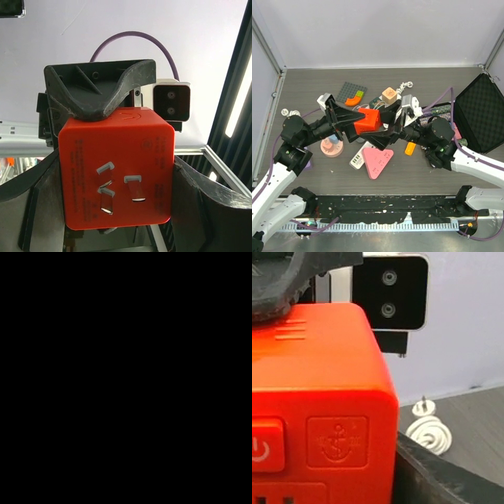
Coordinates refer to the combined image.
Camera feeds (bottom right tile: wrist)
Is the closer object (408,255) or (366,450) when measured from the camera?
(366,450)

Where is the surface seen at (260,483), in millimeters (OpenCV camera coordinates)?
(-26, 24, 99)

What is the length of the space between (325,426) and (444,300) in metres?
0.740

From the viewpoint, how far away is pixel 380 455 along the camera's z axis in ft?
0.331

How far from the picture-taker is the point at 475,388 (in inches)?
36.76

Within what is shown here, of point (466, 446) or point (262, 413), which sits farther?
point (466, 446)

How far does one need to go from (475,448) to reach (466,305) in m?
0.259

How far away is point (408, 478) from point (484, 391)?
753 millimetres

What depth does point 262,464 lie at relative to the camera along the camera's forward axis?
9.5cm

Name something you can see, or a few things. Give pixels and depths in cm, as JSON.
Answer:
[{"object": "power button", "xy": [254, 447], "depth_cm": 9.3}]

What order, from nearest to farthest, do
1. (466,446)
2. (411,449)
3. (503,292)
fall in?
(411,449) → (466,446) → (503,292)

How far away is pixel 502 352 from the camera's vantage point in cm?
91.6

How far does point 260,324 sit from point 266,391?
0.038 meters

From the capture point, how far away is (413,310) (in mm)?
263

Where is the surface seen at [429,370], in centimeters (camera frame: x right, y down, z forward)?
(8.8, -1.5, 87.7)

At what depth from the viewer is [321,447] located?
9.8cm

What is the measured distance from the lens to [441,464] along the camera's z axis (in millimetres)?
109

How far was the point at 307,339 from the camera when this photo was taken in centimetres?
11.5
